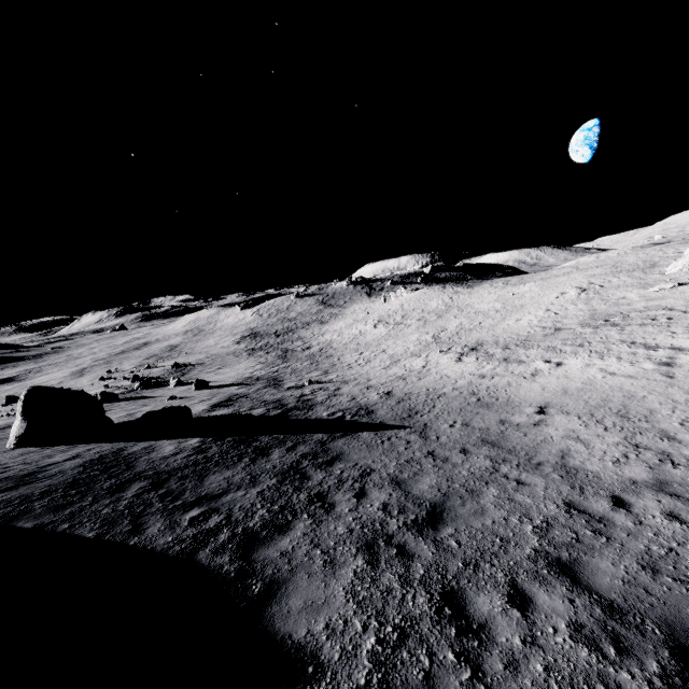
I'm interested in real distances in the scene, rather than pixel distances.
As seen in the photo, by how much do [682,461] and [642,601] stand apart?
569 cm

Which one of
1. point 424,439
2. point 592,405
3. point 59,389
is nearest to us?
point 424,439

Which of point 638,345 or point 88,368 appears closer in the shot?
point 638,345

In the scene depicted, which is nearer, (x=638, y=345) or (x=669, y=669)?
(x=669, y=669)

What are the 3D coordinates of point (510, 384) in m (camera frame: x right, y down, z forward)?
(8.79, 2.13, 18.20)

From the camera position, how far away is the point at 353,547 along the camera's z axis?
675 centimetres

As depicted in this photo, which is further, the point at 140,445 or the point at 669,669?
the point at 140,445

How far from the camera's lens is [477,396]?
1700 cm

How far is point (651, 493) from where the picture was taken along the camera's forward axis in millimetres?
7828

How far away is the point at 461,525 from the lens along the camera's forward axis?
7270mm

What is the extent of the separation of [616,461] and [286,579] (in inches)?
360

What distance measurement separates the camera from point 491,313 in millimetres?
43188

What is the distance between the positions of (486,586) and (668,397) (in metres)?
12.1

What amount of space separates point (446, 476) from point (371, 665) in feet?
18.6

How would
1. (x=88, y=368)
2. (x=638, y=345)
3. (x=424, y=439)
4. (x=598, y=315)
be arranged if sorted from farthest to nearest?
(x=88, y=368) > (x=598, y=315) > (x=638, y=345) > (x=424, y=439)

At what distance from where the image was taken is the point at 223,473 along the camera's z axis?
10.4m

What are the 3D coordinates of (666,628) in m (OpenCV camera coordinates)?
(4.43, 3.90, 4.73)

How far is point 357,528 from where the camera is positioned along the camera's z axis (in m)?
7.38

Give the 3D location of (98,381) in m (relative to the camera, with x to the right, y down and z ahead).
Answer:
(-39.27, 5.93, 55.00)

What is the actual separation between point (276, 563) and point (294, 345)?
54.9 meters

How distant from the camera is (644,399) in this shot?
42.7 ft

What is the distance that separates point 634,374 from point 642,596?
1382 cm

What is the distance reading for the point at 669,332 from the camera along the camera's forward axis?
19766 mm
